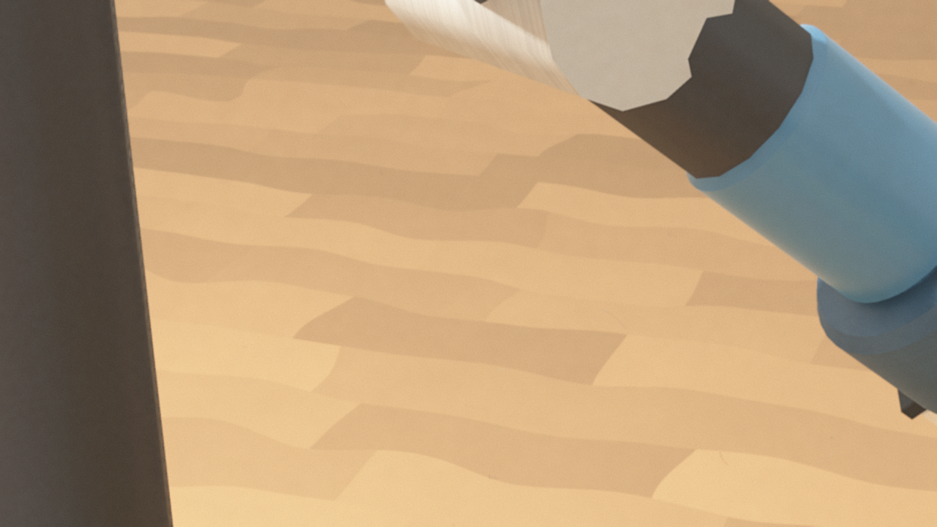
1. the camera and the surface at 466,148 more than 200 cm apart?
no
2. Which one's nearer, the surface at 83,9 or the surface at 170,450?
surface at 83,9
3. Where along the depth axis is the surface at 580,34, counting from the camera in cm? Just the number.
41.2
